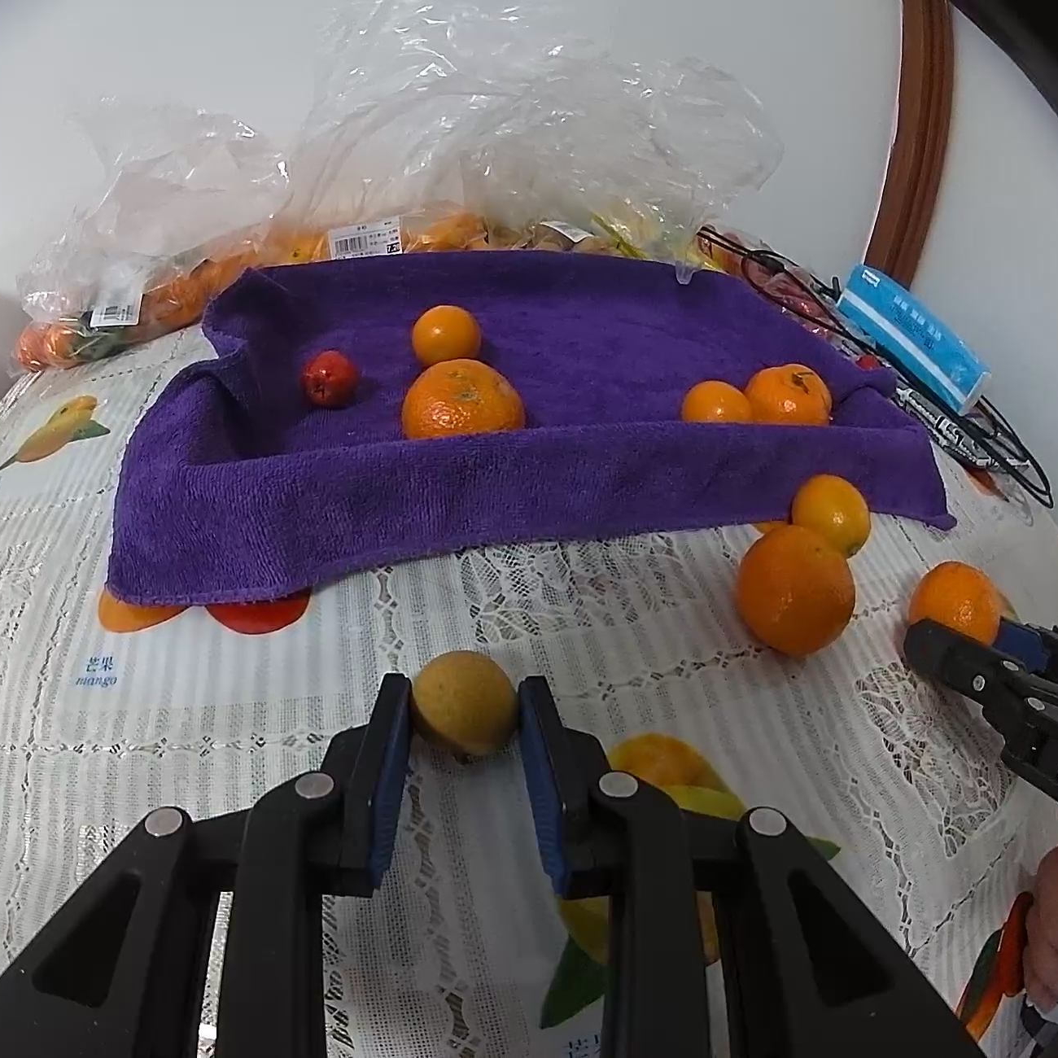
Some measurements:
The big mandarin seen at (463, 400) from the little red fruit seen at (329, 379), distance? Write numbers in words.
Seven centimetres
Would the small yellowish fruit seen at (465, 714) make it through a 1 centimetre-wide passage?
No
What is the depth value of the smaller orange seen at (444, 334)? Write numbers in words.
Twenty-one centimetres
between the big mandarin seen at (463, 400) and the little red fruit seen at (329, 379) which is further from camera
The little red fruit
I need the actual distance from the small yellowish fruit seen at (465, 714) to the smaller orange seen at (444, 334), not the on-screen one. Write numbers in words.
Seventeen centimetres
